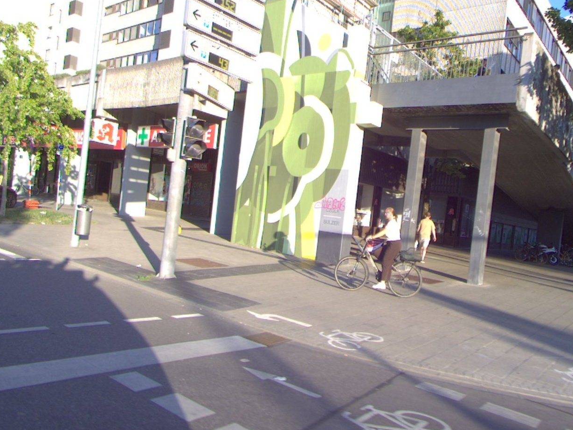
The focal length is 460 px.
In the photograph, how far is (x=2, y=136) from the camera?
15.0m

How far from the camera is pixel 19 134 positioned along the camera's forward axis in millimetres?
16019

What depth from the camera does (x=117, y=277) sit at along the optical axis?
9.50 m

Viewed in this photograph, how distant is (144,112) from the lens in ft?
79.7

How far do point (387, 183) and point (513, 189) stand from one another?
796 cm

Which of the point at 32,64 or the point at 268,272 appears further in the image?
the point at 32,64

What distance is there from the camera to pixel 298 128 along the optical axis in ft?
48.7

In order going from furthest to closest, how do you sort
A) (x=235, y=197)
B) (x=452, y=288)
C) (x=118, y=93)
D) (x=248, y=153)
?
(x=118, y=93) > (x=235, y=197) > (x=248, y=153) > (x=452, y=288)

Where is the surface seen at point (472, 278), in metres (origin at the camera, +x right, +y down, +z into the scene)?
(5.05, 1.66, 12.03)

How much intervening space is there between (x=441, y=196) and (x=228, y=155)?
1510 centimetres

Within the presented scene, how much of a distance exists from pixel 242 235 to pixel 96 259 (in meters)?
5.81

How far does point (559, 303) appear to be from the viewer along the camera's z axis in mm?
10375

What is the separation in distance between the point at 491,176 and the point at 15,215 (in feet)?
62.1

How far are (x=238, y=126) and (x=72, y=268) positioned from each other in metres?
10.6

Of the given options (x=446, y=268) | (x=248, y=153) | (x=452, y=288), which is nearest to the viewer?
(x=452, y=288)

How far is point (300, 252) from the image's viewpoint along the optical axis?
14.5m

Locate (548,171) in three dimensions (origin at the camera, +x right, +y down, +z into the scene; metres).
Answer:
(10.68, -1.71, 17.78)

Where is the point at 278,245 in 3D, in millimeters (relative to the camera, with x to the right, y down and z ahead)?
(-226, 949, 15079)

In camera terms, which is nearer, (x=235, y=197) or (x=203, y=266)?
(x=203, y=266)

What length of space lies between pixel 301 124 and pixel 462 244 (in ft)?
58.9

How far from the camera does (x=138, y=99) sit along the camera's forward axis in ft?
67.8

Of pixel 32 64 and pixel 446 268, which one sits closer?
pixel 446 268

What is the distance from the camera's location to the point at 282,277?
10.9 meters
